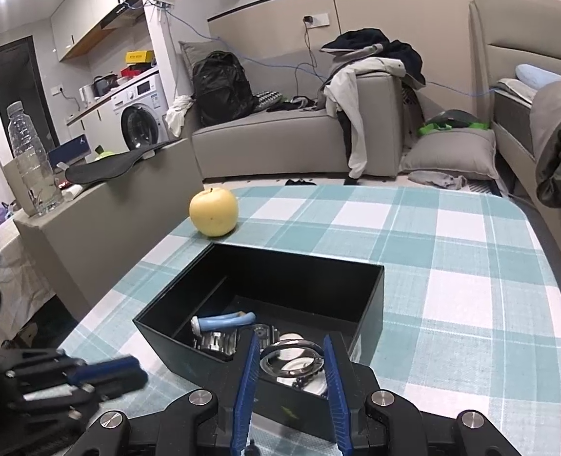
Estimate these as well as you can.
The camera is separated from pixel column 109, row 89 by 223 centimetres.
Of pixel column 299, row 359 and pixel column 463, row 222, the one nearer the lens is pixel column 299, row 359.
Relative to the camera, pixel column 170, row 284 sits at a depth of 25 centimetres.
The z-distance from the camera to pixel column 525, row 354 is 18 centimetres.
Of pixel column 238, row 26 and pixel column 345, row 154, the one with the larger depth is pixel column 238, row 26.
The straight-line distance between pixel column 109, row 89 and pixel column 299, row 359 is 291 centimetres.
